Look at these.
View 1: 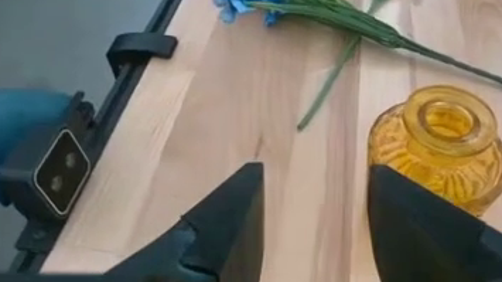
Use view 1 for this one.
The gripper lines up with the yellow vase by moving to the right.
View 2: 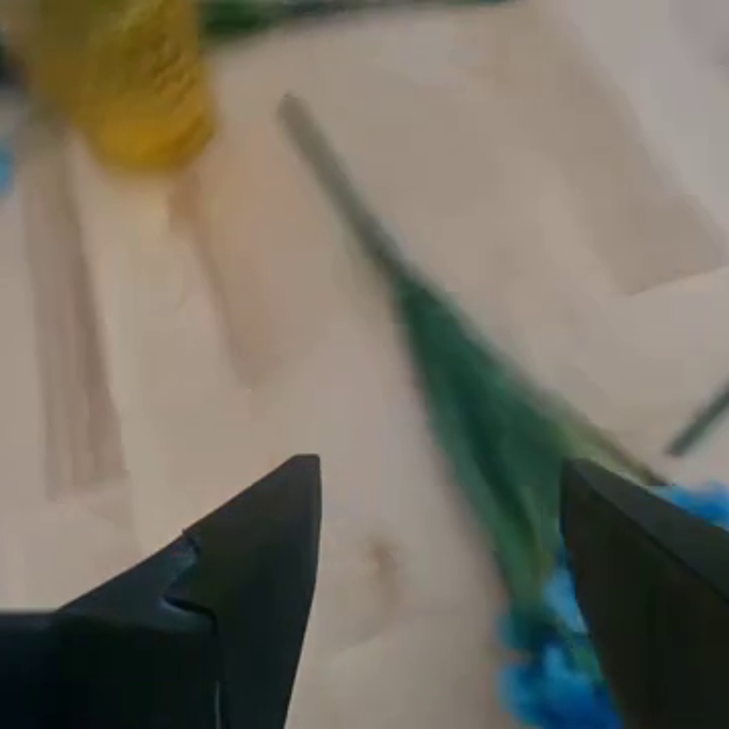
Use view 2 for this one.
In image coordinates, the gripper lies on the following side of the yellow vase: right.
